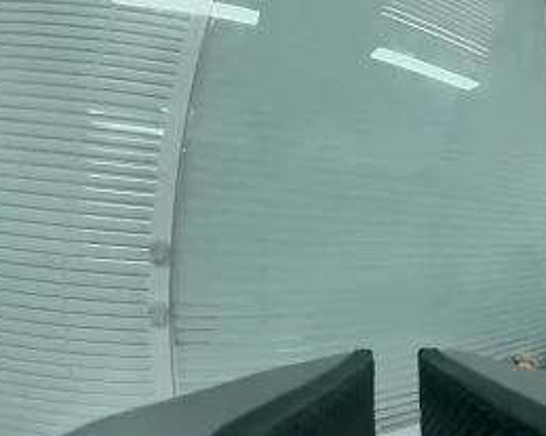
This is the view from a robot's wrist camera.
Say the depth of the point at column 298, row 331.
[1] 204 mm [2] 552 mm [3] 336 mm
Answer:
2
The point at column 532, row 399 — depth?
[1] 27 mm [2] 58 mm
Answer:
2
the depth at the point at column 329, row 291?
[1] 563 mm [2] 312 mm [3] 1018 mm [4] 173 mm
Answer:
1
